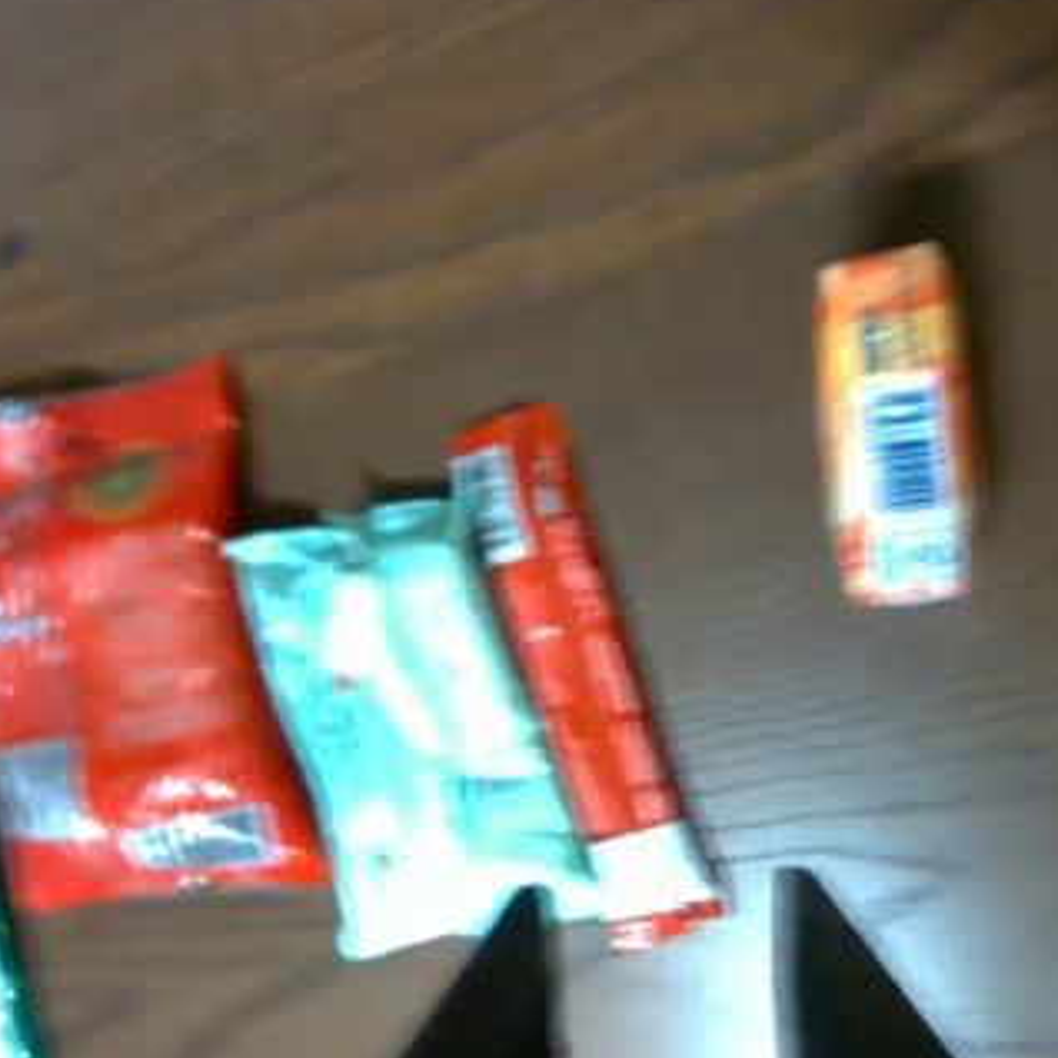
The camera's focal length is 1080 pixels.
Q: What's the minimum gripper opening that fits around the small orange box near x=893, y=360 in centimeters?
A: 3.3
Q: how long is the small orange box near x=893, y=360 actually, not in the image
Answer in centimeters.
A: 7.3
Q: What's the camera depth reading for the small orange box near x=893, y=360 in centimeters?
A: 22.6
